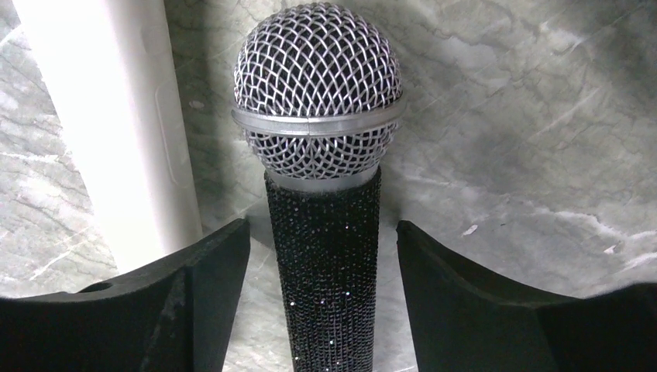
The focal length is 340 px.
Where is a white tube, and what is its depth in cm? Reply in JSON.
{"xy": [99, 39], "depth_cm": 8.7}
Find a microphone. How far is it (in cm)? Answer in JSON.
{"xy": [320, 105], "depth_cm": 8.3}
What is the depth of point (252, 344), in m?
0.191
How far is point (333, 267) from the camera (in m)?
0.113
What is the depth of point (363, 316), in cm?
13.1
